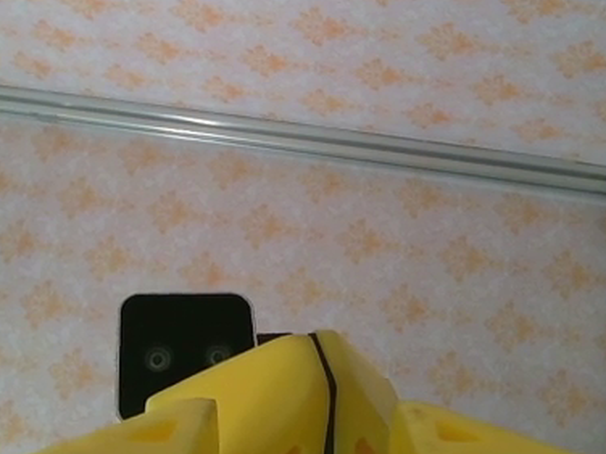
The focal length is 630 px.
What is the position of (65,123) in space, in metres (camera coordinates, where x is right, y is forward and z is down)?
(-0.320, 0.841, -0.140)

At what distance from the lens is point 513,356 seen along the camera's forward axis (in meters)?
0.715

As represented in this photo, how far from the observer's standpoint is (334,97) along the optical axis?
2.359 feet

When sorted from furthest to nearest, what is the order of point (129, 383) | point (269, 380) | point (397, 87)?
point (397, 87) → point (129, 383) → point (269, 380)

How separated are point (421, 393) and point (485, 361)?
0.268 ft

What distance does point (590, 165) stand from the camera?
0.751 m

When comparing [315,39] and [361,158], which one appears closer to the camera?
[315,39]

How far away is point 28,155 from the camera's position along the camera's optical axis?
2.733ft

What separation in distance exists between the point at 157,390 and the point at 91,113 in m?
0.707

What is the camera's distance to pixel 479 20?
21.49 inches

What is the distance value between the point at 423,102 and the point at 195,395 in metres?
0.625

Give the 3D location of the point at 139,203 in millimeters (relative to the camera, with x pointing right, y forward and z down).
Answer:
(-208, 802, -30)

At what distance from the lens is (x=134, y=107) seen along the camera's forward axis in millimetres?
816

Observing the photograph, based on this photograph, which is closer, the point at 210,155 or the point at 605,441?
the point at 605,441

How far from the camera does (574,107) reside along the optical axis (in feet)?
2.123

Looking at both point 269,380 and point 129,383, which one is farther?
point 129,383

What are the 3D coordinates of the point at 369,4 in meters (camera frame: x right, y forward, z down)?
(0.060, 0.554, -0.200)

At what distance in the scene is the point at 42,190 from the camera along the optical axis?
816 mm

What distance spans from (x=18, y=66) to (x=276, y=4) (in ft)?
1.286

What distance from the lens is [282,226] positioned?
781 mm

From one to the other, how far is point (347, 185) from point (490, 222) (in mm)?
180

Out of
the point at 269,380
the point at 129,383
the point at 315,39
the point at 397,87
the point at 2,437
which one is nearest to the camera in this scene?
the point at 269,380

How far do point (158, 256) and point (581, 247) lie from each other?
0.508 metres
